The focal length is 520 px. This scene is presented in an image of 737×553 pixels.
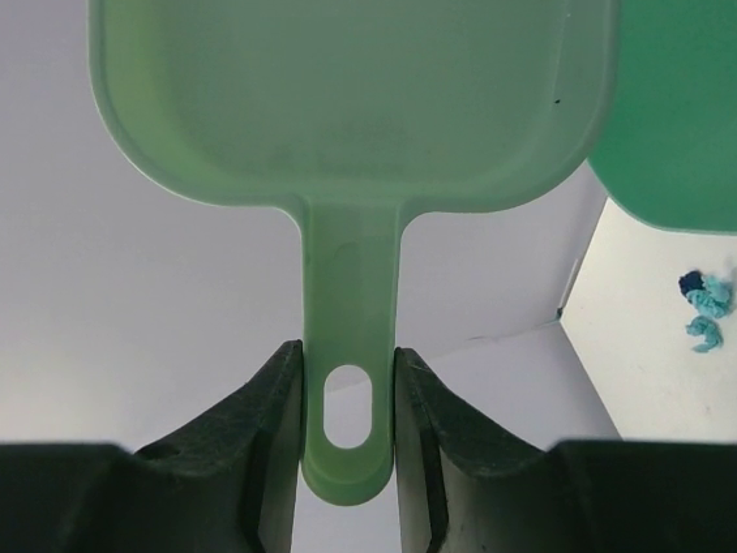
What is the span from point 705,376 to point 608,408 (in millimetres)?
319

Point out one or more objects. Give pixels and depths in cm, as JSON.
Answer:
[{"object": "pale green dustpan", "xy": [351, 93], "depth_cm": 14.3}]

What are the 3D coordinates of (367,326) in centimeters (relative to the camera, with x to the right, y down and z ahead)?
(0.0, 1.3, 13.7)

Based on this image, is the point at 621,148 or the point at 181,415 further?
the point at 181,415

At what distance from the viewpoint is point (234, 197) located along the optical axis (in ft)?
0.442

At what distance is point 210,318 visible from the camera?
73.9 centimetres

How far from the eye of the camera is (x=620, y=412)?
84.7 cm

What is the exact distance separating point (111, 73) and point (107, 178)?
432mm

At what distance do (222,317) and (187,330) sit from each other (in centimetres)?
5.7

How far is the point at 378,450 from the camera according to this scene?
0.135 metres

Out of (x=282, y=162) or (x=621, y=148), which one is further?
(x=621, y=148)

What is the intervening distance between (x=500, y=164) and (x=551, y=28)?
0.131ft

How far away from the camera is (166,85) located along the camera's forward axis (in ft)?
0.463

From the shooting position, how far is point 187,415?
37.64 inches

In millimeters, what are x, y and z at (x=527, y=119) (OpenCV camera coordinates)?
(45, -45, 147)

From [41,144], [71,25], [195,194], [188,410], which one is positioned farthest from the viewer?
[188,410]

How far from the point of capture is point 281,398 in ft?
0.324

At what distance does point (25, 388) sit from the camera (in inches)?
29.59
